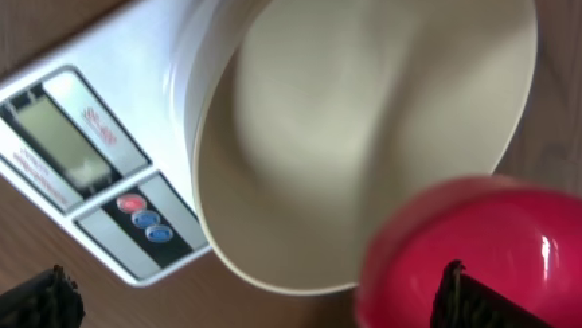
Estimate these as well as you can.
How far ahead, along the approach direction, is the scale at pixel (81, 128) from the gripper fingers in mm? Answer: 122 millimeters
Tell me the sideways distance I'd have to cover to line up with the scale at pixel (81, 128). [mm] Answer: 86 millimeters to the left
